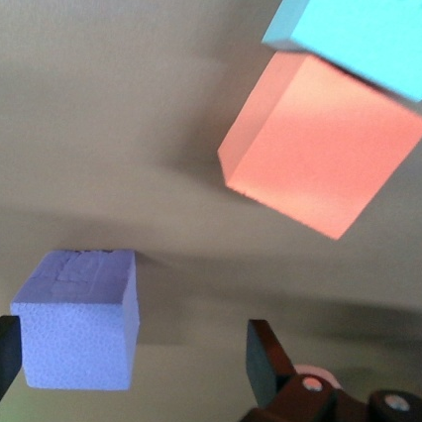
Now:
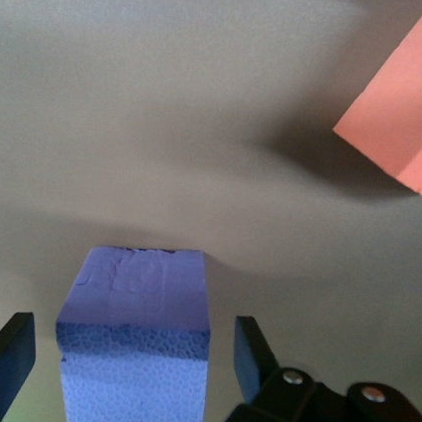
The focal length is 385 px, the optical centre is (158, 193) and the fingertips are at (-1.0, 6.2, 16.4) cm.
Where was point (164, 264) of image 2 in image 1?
[101, 261]
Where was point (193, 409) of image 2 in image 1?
[119, 367]
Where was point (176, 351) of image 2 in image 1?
[99, 320]
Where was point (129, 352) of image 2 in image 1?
[65, 323]
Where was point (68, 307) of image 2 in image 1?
[21, 293]
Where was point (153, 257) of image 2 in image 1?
[94, 256]
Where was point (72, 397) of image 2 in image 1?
[29, 363]
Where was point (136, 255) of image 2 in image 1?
[81, 255]
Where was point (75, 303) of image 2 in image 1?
[27, 290]
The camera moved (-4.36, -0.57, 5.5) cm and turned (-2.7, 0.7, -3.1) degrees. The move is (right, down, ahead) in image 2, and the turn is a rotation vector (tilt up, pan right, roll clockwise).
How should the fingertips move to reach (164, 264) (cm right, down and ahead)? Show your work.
In image 1: (101, 261)
Lens distortion: small
With the camera's turn undone = (101, 261) rotated by (2.7, -0.7, 3.1) degrees = (94, 239)
Disparity in x = 94 − 164 = -70 px
Pixels from centre = 94 − 158 = -64 px
Depth = (focal length × move right − pixels from centre × move ahead) ÷ disparity = (385 × (-4.36) − (-64) × 5.5) ÷ (-70) = (-1678.6 − (-352)) ÷ (-70) = -1326.6 ÷ (-70) = 19.0 cm
Right of the camera = (x − centre x) × depth ÷ focal length = (164 − 158) × 19.0 ÷ 385 = 0.3 cm
Down from the camera = (y − centre y) × depth ÷ focal length = (264 − 193) × 19.0 ÷ 385 = 3.5 cm
From the fingertips = (right, down, depth) − fingertips = (0.3, 3.5, 19.0) − (-1.0, 6.2, 16.4) = (1.3, -2.7, 2.6) cm
If I closed now, would that point be between the fingertips? no
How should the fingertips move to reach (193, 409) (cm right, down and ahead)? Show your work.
In image 1: (119, 367)
Lens distortion: small
With the camera's turn undone = (119, 367) rotated by (2.7, -0.7, 3.1) degrees = (106, 343)
Disparity in x = 106 − 193 = -87 px
Pixels from centre = 106 − 158 = -52 px
Depth = (focal length × move right − pixels from centre × move ahead) ÷ disparity = (385 × (-4.36) − (-52) × 5.5) ÷ (-87) = (-1678.6 − (-286)) ÷ (-87) = -1392.6 ÷ (-87) = 16.0 cm
Right of the camera = (x − centre x) × depth ÷ focal length = (193 − 158) × 16.0 ÷ 385 = 1.5 cm
Down from the camera = (y − centre y) × depth ÷ focal length = (409 − 193) × 16.0 ÷ 385 = 9.0 cm
From the fingertips = (right, down, depth) − fingertips = (1.5, 9.0, 16.0) − (-1.0, 6.2, 16.4) = (2.5, 2.8, -0.4) cm
If I closed now, would that point be between the fingertips? no
